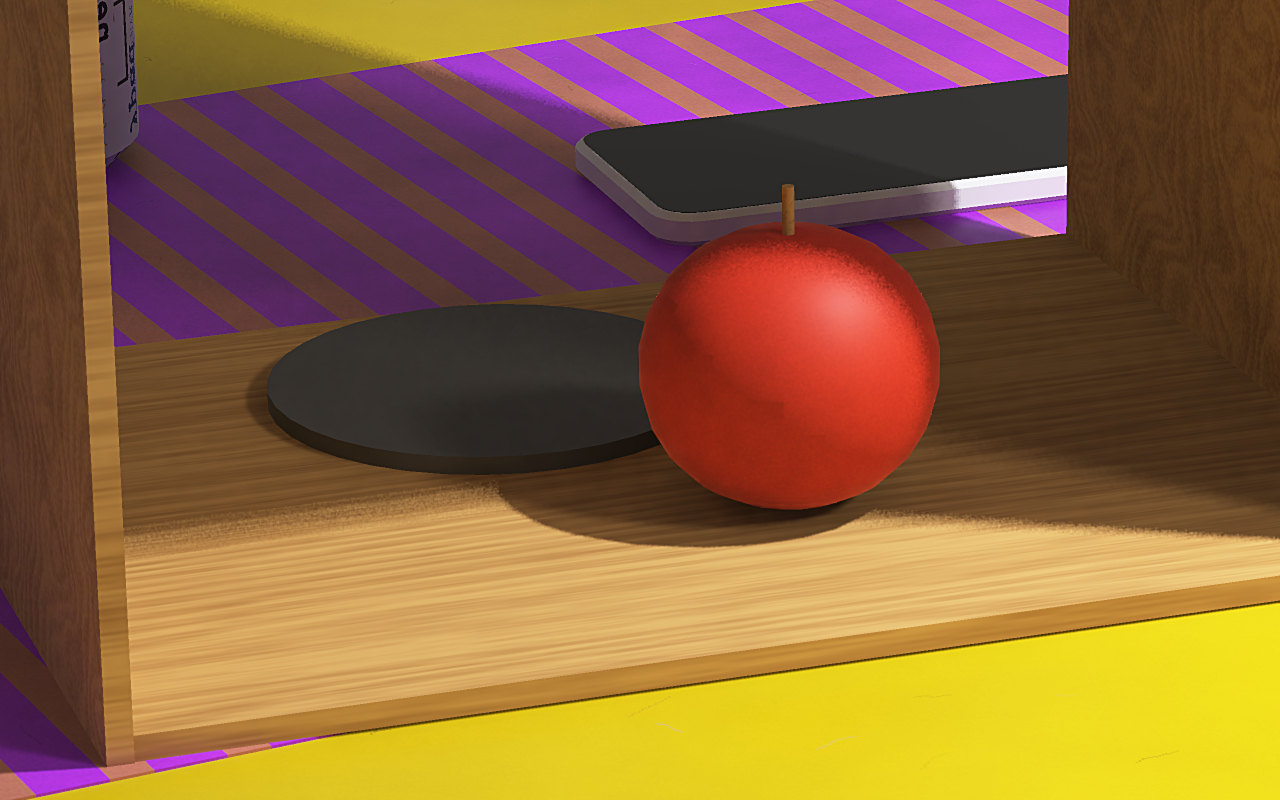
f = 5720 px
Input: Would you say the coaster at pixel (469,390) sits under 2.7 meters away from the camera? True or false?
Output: True.
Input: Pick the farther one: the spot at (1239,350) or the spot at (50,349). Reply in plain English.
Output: The spot at (1239,350) is deeper.
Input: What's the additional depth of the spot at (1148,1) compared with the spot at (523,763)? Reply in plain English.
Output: Something like 0.2 meters.
